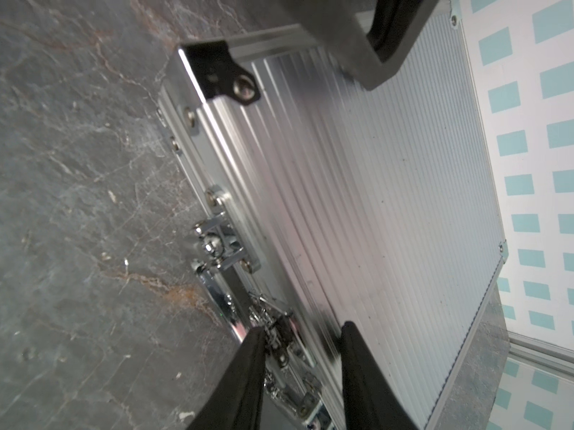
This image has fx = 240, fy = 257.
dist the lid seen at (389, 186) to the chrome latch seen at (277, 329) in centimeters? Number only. 8.4
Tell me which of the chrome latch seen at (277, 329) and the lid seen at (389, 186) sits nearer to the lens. chrome latch
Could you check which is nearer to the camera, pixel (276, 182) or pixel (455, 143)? pixel (276, 182)
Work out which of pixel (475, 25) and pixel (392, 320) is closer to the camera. pixel (392, 320)
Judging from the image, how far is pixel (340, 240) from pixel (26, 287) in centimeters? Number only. 12.3
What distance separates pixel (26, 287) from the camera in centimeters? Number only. 9.7
